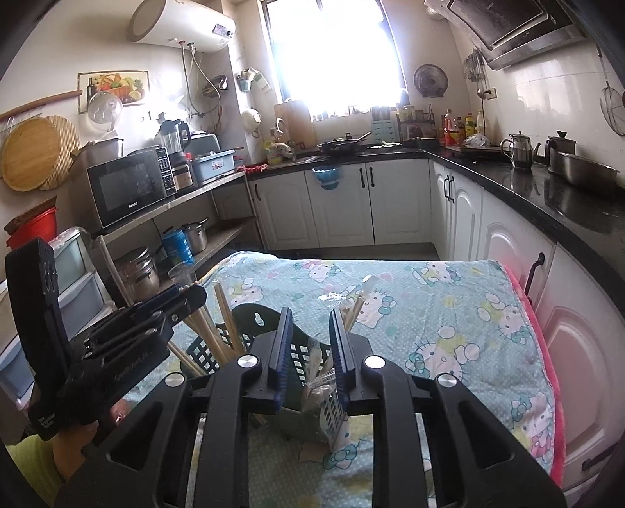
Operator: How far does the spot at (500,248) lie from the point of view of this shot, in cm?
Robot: 49.7 cm
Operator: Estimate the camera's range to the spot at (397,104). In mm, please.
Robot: 1583 mm
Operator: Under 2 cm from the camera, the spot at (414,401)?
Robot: No
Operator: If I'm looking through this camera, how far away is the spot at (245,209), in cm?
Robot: 175.8 cm
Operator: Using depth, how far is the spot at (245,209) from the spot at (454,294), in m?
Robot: 1.624 m
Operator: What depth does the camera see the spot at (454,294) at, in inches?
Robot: 15.7 in
